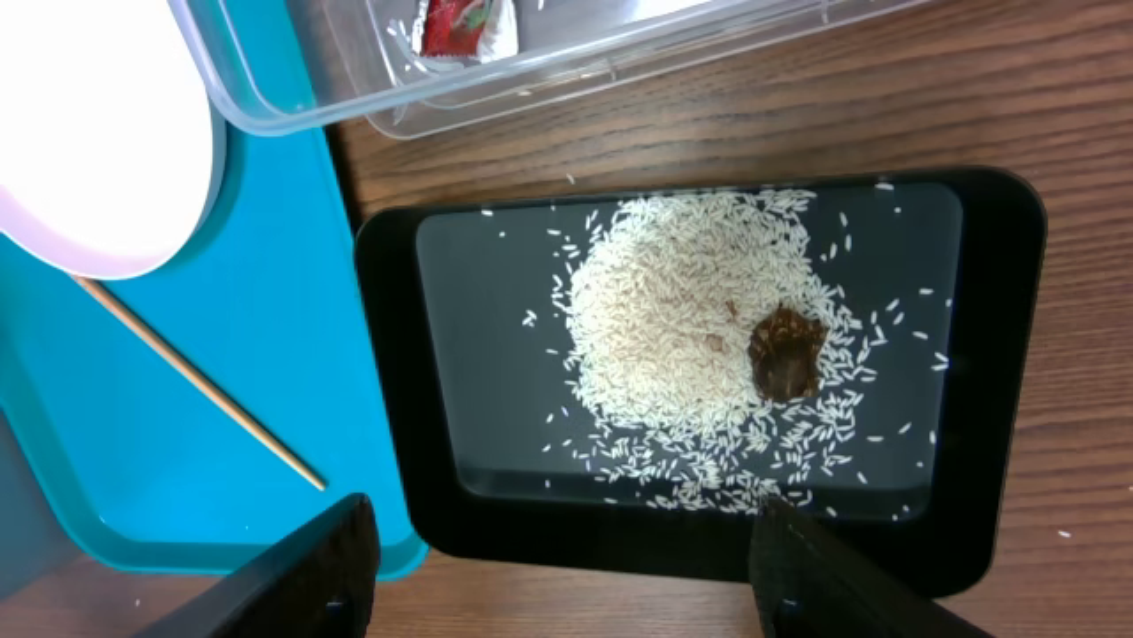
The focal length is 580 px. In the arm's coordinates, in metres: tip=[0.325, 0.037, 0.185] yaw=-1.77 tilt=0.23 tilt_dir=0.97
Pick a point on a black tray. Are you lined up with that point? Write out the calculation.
Black tray: pixel (454, 277)
Where the gripper would land: (647, 260)
Error right in the image: about -0.098 m
Error up in the image: about -0.015 m
Image right, in the arm's axes = (cos(yaw), sin(yaw)) = (cos(-1.77), sin(-1.77)) = (-0.198, -0.980)
Image up, in the arm's axes = (-sin(yaw), cos(yaw)) = (0.980, -0.198)
Move = error right * image right + error up * image up = -0.098 * (-0.198, -0.980) + (-0.015) * (0.980, -0.198) = (0.005, 0.099) m
New position = tip + move = (0.325, 0.037) + (0.005, 0.099) = (0.330, 0.136) m
Length of the move = sqrt(0.005^2 + 0.099^2) = 0.099 m
Lined up (within 0.02 m)? 0.099 >= 0.02, so no
